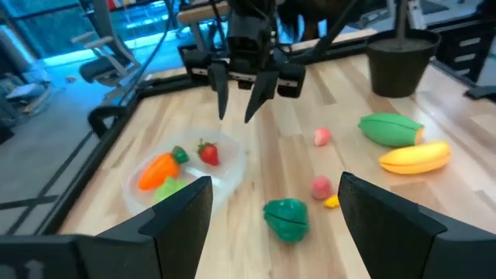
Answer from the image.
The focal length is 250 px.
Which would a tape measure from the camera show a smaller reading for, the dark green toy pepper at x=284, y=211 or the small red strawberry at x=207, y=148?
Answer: the dark green toy pepper
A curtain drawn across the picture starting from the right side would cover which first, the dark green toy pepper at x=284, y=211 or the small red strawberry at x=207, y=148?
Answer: the dark green toy pepper
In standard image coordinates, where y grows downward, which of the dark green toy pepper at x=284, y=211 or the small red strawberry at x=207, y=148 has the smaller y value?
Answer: the small red strawberry
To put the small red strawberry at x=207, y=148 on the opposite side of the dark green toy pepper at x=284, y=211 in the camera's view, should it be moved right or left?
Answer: right
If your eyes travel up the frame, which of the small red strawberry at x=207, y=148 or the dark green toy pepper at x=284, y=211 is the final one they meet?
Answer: the small red strawberry
